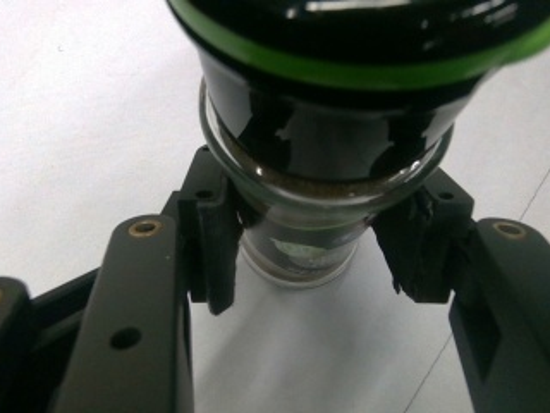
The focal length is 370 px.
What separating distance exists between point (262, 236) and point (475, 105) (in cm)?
12.4

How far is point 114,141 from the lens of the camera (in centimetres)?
14.5

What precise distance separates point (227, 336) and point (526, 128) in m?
0.14

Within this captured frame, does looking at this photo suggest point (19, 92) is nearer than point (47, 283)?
No

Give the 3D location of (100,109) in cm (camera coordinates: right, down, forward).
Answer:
(-7.1, -3.9, 15.1)

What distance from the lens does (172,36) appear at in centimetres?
16.6

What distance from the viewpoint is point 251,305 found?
0.12 meters

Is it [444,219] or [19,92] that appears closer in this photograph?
[444,219]

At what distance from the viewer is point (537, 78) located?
0.16 m

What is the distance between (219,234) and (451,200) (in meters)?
0.04

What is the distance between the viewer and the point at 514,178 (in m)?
0.14

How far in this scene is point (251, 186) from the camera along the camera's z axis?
5.3cm

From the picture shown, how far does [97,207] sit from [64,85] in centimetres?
5.9

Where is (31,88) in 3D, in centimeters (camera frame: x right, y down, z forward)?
(-10.1, -4.9, 15.4)

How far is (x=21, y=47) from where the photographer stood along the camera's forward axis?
0.16 metres

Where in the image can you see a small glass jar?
(303, 231)

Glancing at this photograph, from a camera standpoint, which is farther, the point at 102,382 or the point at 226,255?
the point at 226,255

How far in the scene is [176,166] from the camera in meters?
0.14
